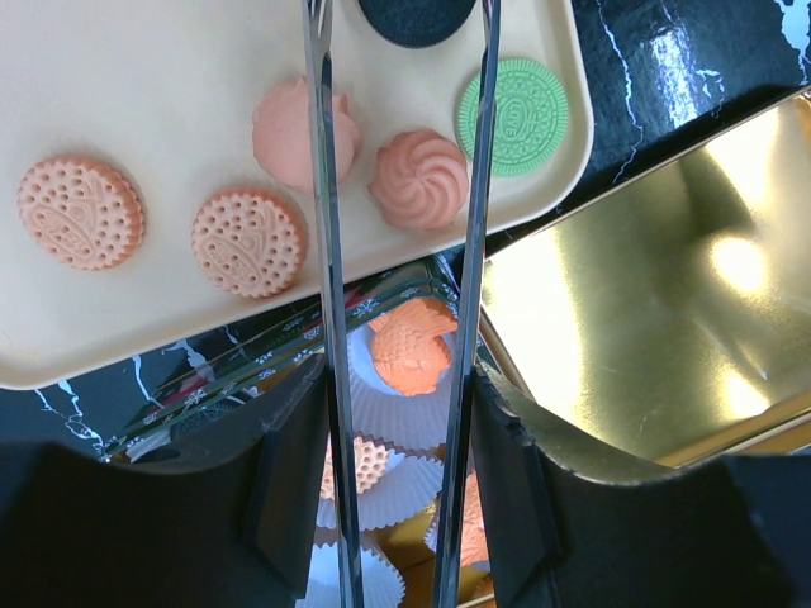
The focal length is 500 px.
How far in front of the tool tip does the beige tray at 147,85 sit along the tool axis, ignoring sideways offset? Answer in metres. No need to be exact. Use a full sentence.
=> Along the gripper's pointing direction, the beige tray at 147,85 lies ahead of the fingertips by 0.11 metres.
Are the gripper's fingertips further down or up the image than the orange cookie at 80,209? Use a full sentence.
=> The gripper's fingertips are further down in the image.
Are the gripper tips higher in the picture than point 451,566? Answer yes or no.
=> Yes.
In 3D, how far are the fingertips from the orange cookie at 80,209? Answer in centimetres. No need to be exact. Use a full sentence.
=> The Euclidean distance from the gripper fingertips to the orange cookie at 80,209 is 16 centimetres.
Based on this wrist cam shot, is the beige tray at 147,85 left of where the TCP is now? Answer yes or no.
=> Yes
